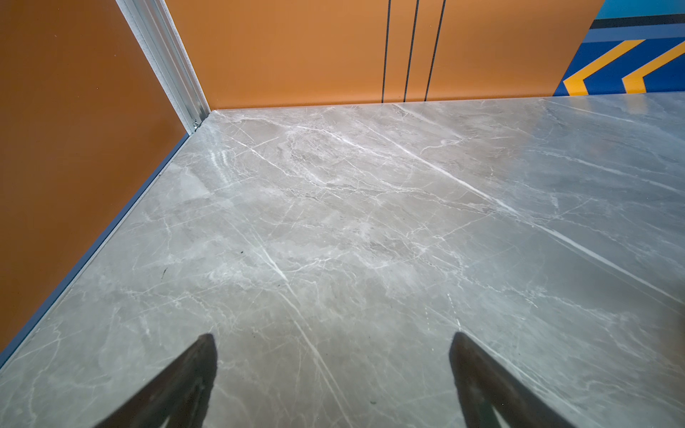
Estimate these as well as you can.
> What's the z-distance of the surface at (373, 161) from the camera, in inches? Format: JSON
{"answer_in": 11.3}
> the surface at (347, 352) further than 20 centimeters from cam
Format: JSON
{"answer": false}
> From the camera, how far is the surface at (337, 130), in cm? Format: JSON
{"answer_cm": 33.8}
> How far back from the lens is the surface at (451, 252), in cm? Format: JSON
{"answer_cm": 20.1}
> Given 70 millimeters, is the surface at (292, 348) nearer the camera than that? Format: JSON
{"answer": false}
